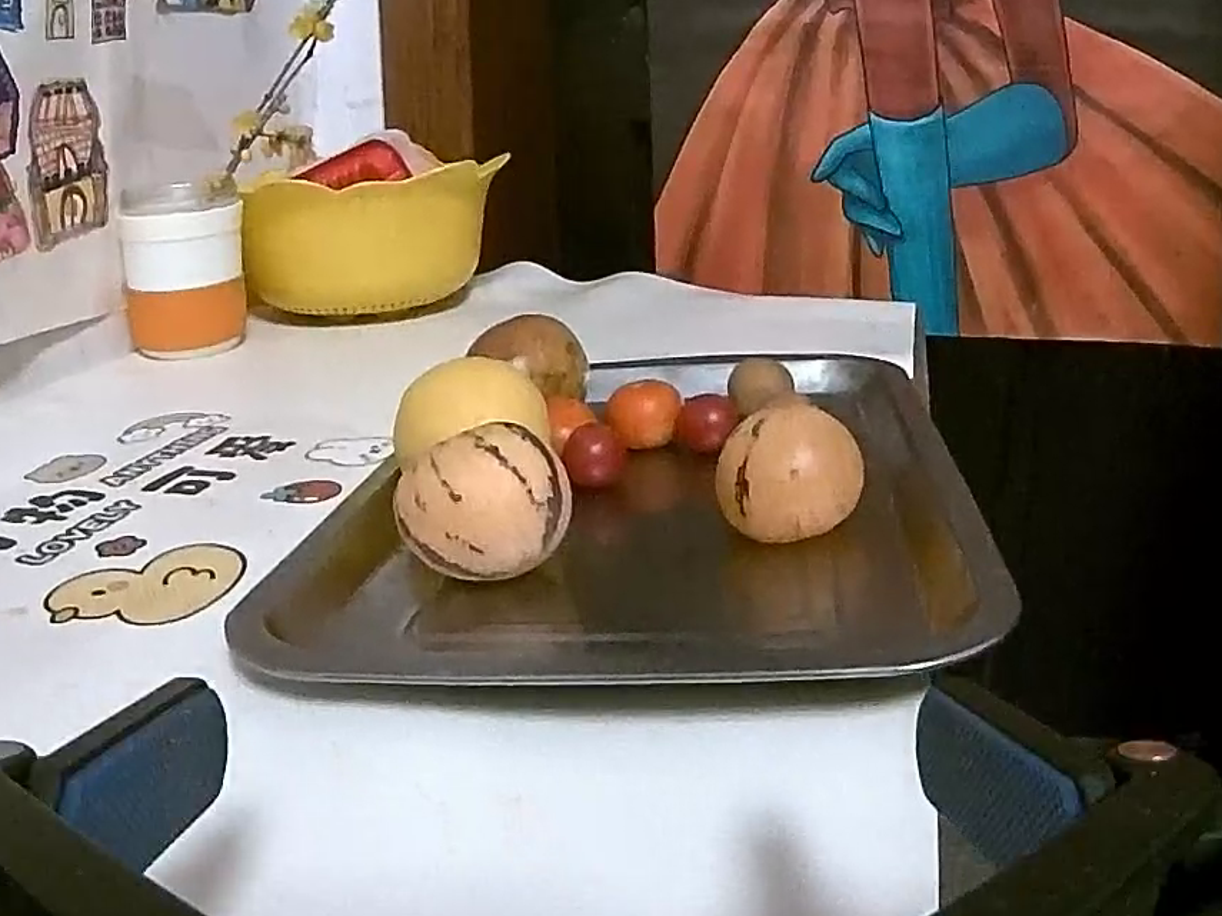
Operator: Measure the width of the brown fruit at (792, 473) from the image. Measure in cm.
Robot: 4.8 centimeters.
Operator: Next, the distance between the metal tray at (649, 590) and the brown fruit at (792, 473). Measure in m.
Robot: 0.057 meters.
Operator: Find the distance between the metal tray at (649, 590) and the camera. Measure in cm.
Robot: 30.7 centimeters.
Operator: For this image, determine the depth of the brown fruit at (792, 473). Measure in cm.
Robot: 32.0 centimeters.
